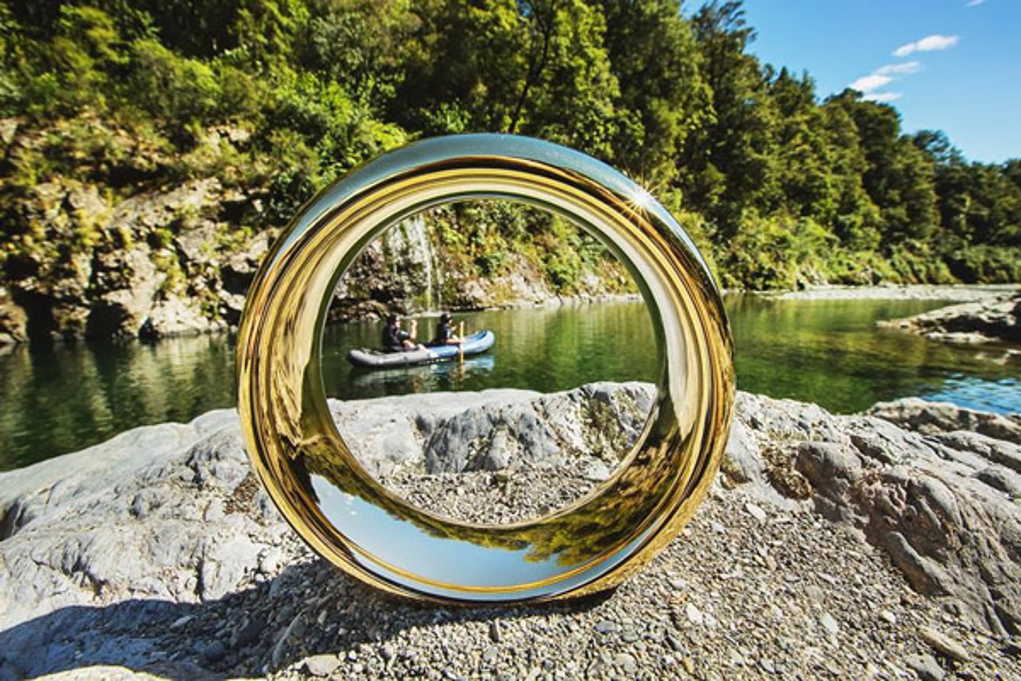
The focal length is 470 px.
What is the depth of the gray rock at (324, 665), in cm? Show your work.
Endpoints: (303, 666), (340, 663)
Real span ≈ 13.3 cm
Apparent span = sqrt((340 - 303)^2 + (666 - 663)^2) = 37 px
Depth = focal length * real span / apparent span = 470 * 13.3 / 37 = 168.9 cm
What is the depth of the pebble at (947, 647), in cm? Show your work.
Endpoints: (918, 629), (969, 660)
Real span ≈ 22.7 cm
Apparent span = sqrt((969 - 918)^2 + (660 - 629)^2) = 60 px
Depth = focal length * real span / apparent span = 470 * 22.7 / 60 = 177.8 cm
